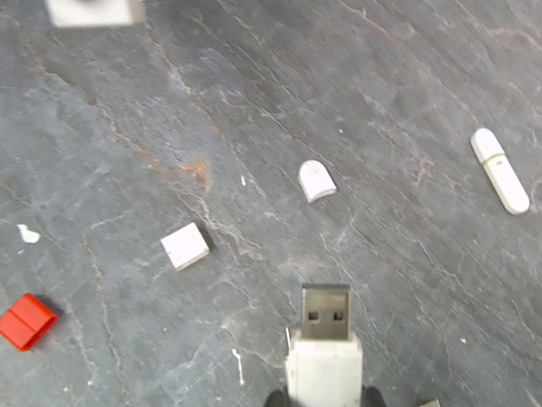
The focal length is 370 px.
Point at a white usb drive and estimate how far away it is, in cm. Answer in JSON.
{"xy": [324, 371], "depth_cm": 8.8}
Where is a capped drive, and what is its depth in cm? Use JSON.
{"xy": [499, 170], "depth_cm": 25.4}
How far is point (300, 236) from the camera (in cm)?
21.0
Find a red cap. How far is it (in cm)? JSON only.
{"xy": [25, 321], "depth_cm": 15.9}
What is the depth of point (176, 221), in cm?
19.7
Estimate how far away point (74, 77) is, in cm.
21.4
